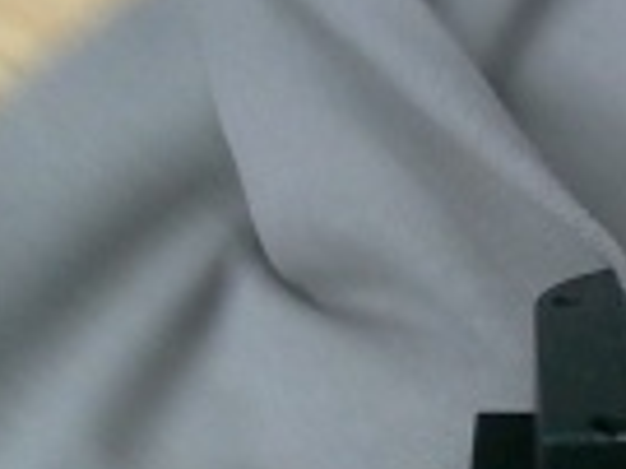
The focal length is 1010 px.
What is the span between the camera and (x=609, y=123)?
153mm

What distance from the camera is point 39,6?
238 millimetres

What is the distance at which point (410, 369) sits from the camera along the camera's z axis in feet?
0.457

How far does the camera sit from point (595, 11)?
0.539 ft

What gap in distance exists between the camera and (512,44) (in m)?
0.169

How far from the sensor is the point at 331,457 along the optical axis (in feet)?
0.443

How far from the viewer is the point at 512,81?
166mm

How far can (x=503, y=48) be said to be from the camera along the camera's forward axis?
16.9cm
